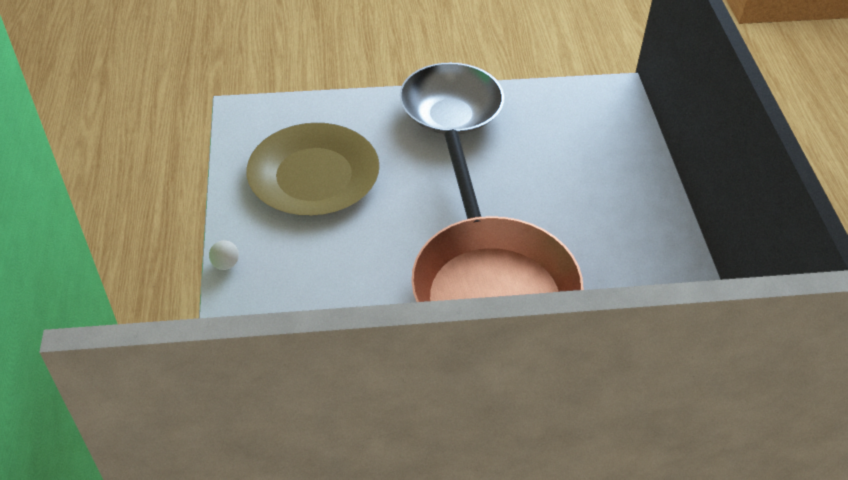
**Question:** I'm wondering whether the plate at (312, 168) is less wide than 0.1 m. Return a boolean.
**Answer:** False

**Question:** How far does the camera sit from the plate at (312, 168)? Use meters. Number only.
**Answer:** 1.53

**Question:** What's the range from the camera to the ball? Use meters. Number only.
**Answer:** 1.36

**Question:** What's the z-distance of the bowl at (451, 97) from the camera? Use meters. Number only.
**Answer:** 1.65

